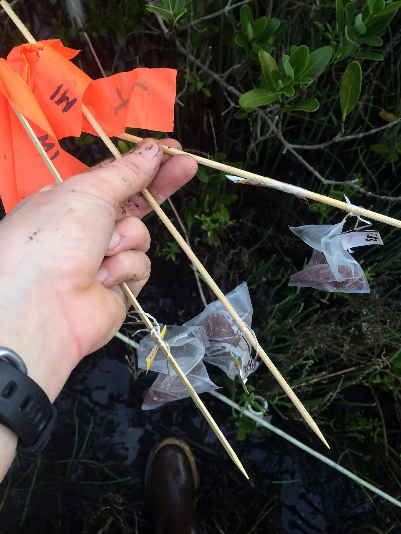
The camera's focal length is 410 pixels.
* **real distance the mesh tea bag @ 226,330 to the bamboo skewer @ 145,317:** 0.086 meters.
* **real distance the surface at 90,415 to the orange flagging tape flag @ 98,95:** 0.350 meters.
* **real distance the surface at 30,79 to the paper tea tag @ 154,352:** 0.189 meters.
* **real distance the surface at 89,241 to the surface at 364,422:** 0.355 meters.
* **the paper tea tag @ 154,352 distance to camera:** 0.262 meters.
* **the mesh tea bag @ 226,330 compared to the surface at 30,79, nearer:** The surface at 30,79.
